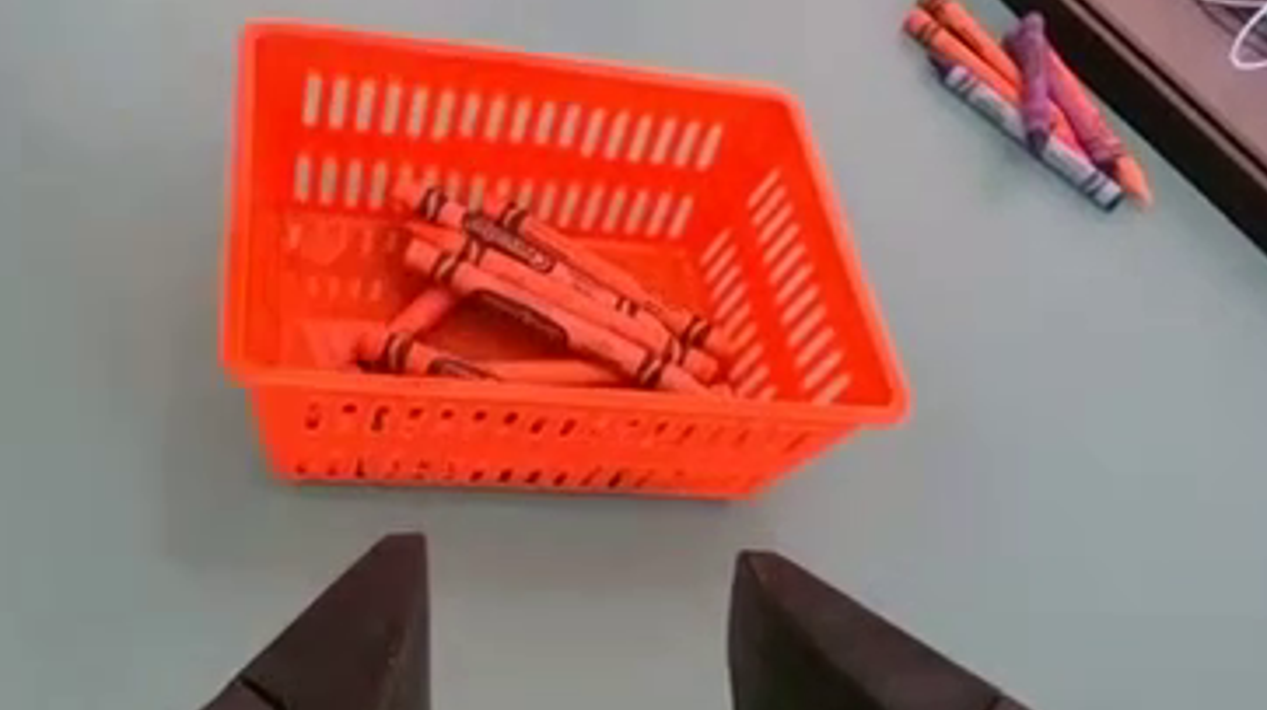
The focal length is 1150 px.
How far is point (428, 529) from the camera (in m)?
0.270
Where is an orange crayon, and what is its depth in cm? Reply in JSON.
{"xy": [558, 327], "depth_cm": 29.5}
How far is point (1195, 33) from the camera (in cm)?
227.8
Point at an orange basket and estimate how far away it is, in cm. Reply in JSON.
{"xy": [659, 162], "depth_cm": 32.1}
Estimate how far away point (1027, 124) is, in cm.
41.4
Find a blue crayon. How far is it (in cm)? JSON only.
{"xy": [985, 103], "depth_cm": 42.5}
